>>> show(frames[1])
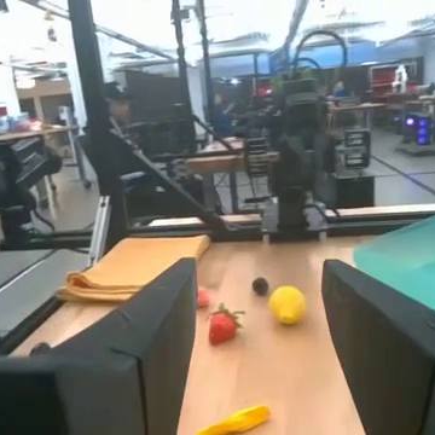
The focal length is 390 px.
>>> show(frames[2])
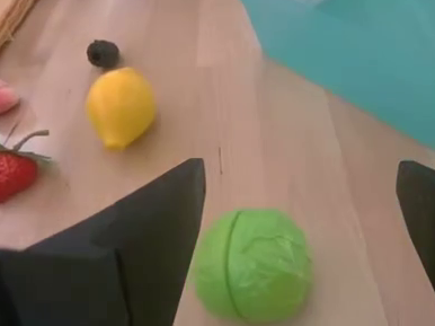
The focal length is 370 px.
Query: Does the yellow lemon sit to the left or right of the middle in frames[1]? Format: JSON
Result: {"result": "right"}
